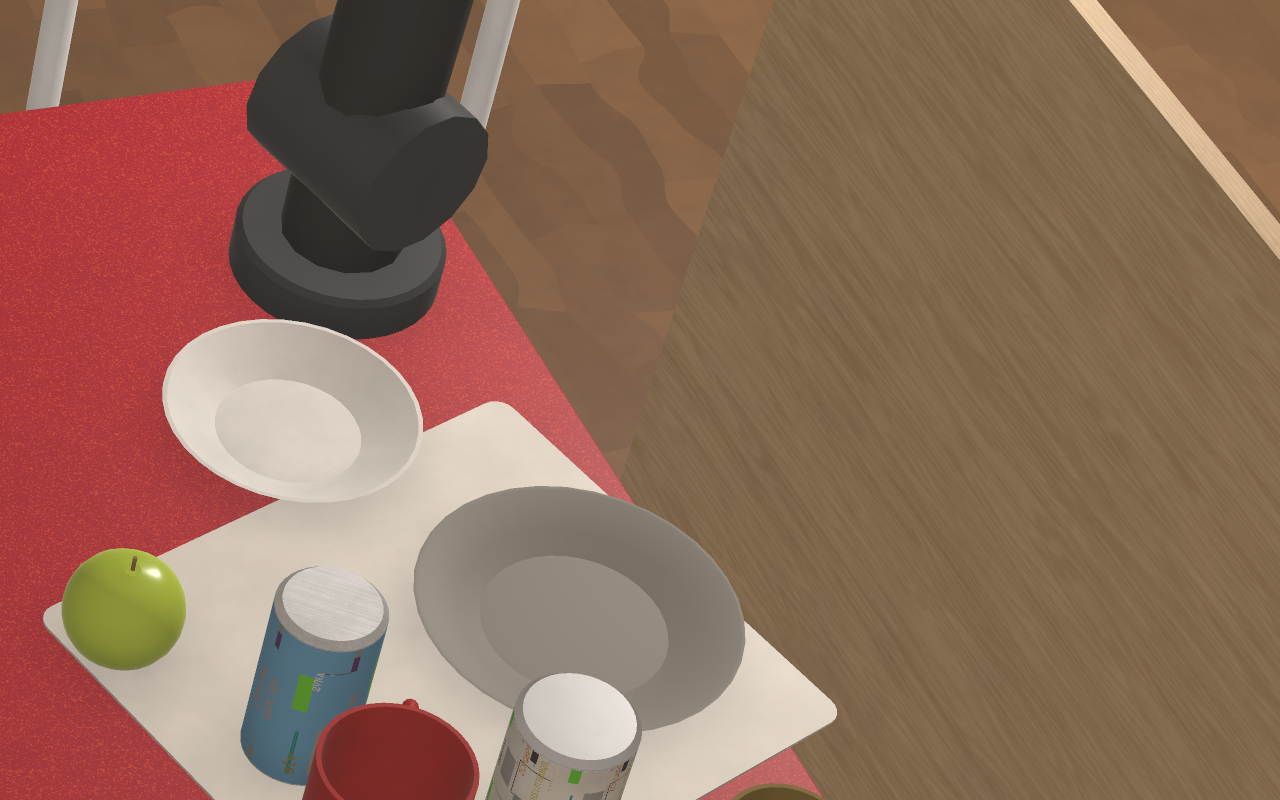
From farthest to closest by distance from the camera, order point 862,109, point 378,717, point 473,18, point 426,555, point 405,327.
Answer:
point 473,18
point 862,109
point 405,327
point 426,555
point 378,717

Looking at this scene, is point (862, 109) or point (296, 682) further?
point (862, 109)

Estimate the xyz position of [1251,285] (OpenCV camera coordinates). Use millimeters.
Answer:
(385, -72, 2705)

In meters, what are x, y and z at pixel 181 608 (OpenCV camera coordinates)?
(-0.266, 0.121, 2.495)

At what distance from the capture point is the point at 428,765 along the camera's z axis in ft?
7.91

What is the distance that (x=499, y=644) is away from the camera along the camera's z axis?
2596 mm

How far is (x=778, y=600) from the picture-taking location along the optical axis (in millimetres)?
3288

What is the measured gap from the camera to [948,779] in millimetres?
3114

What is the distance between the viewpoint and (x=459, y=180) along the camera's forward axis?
2.74 metres

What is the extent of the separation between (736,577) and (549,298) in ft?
1.84

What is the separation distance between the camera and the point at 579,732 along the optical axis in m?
2.41

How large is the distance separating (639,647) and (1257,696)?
0.43m

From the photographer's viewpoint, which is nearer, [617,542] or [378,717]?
[378,717]

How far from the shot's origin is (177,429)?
8.664 ft

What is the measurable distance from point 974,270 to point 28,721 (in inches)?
32.35

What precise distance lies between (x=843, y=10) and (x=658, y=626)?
61.8 centimetres

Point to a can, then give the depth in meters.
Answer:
(311,667), 2.410 meters

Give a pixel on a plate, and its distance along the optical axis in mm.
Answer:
(579, 600), 2640 mm

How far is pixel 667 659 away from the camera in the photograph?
261.9 centimetres
